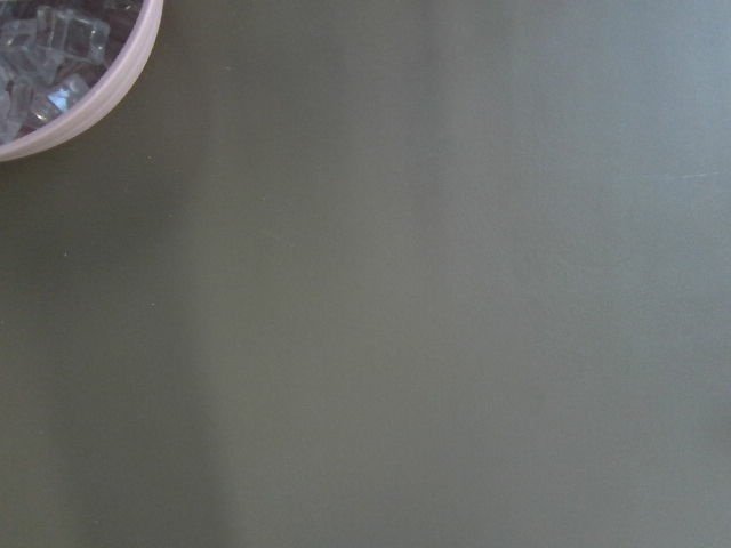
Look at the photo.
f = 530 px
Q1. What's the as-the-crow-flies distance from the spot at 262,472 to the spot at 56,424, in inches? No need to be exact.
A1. about 5in

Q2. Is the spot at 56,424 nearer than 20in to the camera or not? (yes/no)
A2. yes

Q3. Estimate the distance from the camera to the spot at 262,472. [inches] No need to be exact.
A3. about 13in

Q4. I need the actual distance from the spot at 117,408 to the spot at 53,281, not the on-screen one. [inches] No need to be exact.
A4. about 3in

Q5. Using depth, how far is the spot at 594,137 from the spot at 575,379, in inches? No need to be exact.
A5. about 6in

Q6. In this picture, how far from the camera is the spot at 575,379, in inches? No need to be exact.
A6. about 14in

